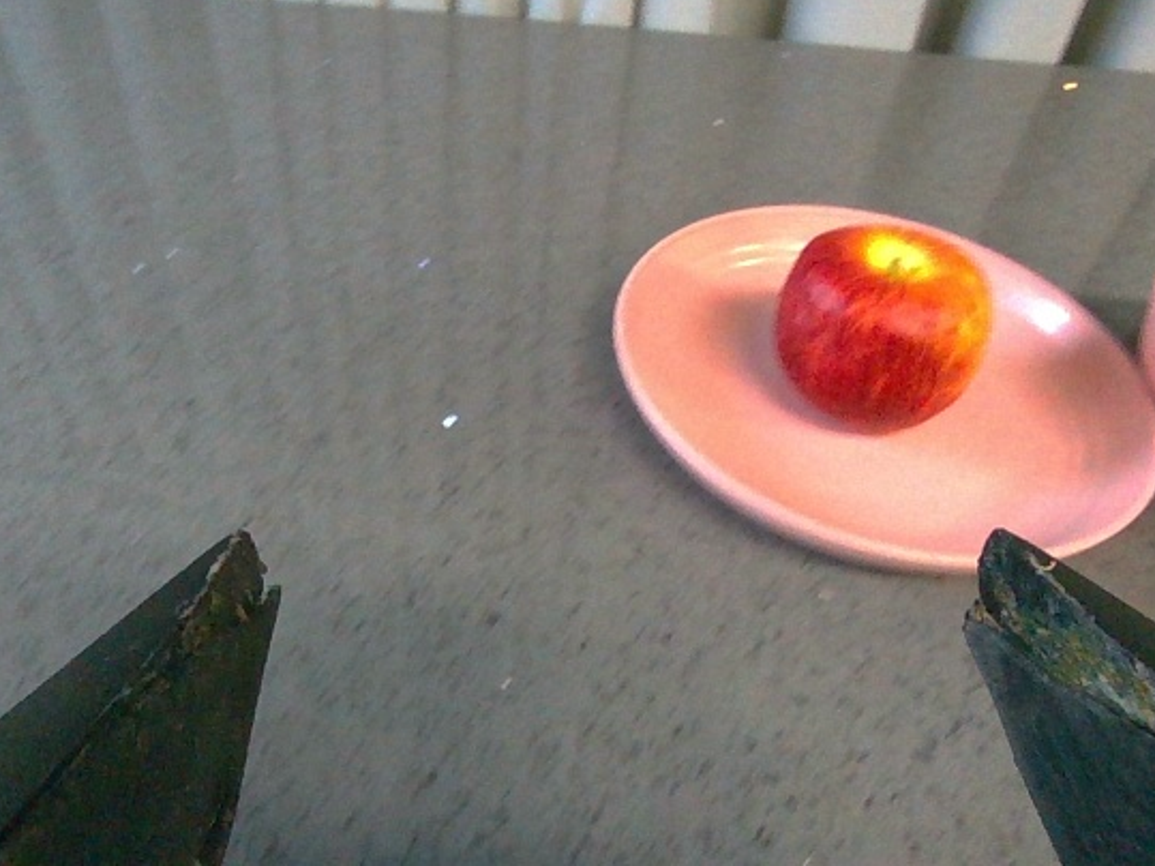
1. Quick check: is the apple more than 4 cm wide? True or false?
true
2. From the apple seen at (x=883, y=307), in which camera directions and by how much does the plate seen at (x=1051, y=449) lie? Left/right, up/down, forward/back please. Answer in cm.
right: 8; down: 5; forward: 4
